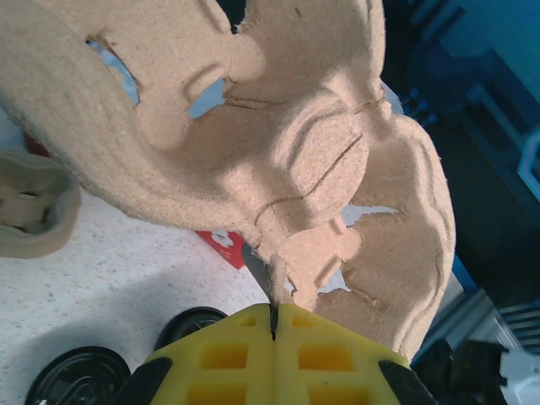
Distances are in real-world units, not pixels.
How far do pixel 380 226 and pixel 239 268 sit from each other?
14.39 inches

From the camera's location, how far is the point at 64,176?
0.372m

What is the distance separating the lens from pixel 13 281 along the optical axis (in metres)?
0.370

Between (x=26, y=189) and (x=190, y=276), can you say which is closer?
(x=26, y=189)

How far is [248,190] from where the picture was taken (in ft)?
0.285

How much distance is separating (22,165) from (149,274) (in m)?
0.195

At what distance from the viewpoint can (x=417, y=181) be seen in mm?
132

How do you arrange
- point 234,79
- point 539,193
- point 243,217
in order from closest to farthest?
1. point 243,217
2. point 234,79
3. point 539,193

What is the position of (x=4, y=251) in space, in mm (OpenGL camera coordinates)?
(-270, -51, -330)

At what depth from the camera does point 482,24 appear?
633mm

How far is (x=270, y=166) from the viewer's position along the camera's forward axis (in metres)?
0.086

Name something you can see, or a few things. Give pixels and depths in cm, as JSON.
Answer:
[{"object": "pulp cup carrier", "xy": [304, 169], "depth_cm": 9.1}]

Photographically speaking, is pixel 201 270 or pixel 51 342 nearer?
pixel 51 342

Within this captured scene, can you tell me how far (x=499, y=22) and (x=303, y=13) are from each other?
0.716 m

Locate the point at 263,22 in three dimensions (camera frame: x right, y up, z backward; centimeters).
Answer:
(-0.2, 6.0, -10.9)

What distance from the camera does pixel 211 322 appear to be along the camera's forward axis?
328mm

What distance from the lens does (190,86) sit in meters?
0.105

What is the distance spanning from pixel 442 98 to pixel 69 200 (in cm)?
73.8
